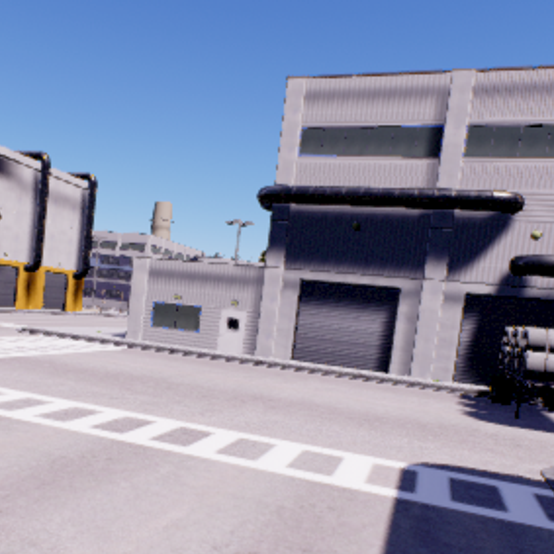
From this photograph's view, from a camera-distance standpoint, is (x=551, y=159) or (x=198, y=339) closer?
(x=551, y=159)

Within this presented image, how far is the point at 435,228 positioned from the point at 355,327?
619 cm

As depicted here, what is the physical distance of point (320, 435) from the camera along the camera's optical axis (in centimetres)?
1508

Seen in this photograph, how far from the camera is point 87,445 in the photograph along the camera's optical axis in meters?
10.9

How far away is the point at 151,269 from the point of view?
3671cm

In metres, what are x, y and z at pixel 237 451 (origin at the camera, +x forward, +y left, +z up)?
(12.17, 0.79, -3.48)

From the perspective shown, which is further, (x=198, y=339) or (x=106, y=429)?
(x=198, y=339)

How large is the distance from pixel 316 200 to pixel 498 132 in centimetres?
881

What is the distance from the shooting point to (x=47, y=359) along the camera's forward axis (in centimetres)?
2346

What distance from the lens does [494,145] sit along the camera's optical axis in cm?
3340

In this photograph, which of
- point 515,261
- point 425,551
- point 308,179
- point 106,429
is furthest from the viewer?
point 308,179

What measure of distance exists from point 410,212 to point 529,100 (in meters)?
6.96

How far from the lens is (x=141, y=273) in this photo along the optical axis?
36.6 metres

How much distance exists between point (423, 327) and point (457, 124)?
32.4ft

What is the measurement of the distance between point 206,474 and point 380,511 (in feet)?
9.09

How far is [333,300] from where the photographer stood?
1361 inches

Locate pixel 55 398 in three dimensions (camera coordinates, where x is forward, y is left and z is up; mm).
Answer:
(15169, 5685, -3128)

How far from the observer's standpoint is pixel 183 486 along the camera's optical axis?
924 centimetres

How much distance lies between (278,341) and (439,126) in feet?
43.3

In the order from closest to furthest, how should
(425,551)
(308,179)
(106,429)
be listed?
(425,551) → (106,429) → (308,179)

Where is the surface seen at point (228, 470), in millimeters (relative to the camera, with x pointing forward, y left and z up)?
(10572, 855, -3377)

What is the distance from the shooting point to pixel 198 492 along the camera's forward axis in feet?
29.7

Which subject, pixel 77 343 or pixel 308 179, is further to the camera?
pixel 308 179
